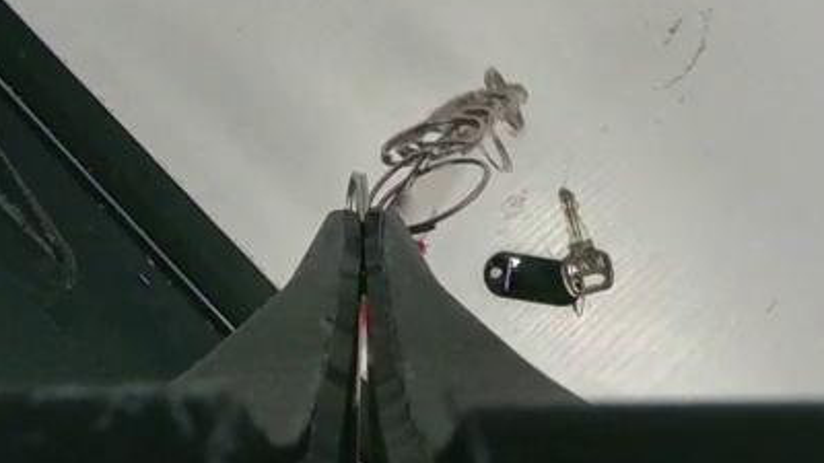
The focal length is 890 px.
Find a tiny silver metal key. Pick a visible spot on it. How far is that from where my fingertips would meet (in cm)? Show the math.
Where the fingertips would meet: at (362, 221), depth ≈ 14.9 cm
Tiny silver metal key: at (584, 262), depth ≈ 43.9 cm
Forward = object depth − fingertip depth = 43.9 − 14.9 = 29.0 cm
Right of the fingertips ≈ 10.7 cm
Down from the fingertips ≈ 5.5 cm
Straight-line distance = √(forward² + right² + down²) = √(29.0² + 10.7² + 5.5²) = 31.4 cm
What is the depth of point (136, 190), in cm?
46.9
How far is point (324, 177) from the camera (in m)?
0.46
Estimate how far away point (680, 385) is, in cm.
43.3
